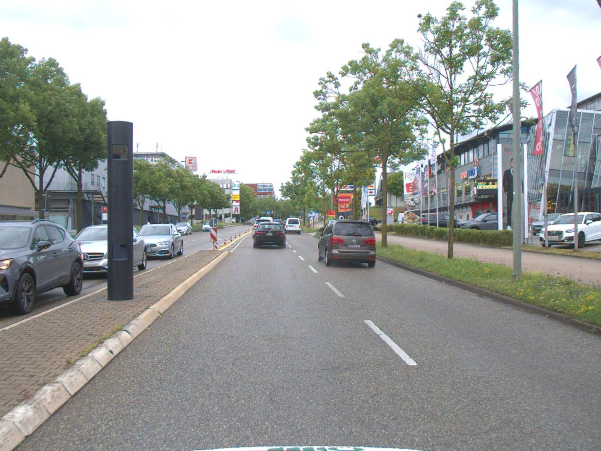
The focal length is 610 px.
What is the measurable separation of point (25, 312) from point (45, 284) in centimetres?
97

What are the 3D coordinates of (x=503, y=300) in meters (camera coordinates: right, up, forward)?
(4.18, -1.47, 12.65)

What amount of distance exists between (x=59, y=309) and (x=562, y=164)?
52282 millimetres

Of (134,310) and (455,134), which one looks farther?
(455,134)

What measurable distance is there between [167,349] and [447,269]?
466 inches

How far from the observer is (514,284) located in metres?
14.2

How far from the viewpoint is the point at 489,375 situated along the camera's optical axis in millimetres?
6223

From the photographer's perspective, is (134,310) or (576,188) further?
(576,188)

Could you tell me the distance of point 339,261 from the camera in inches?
808

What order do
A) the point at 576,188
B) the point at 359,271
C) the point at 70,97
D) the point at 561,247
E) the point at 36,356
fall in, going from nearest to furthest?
the point at 36,356, the point at 359,271, the point at 576,188, the point at 561,247, the point at 70,97

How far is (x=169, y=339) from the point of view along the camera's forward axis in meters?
7.90

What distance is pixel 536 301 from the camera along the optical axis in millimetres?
11369

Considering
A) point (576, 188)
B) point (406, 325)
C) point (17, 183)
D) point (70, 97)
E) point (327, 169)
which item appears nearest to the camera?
point (406, 325)

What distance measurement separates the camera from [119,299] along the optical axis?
34.5ft

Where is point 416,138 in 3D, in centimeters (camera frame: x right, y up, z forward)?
(525, 378, 2762)

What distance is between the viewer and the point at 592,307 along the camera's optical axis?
9608 millimetres

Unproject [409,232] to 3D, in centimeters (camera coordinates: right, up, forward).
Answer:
(903, -54, 5046)

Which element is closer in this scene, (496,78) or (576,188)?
(496,78)

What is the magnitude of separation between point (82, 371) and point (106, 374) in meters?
0.39

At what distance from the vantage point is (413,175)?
5599 cm

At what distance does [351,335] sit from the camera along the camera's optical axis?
8324mm

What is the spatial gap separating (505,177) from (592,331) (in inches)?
982

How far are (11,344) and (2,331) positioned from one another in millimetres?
985
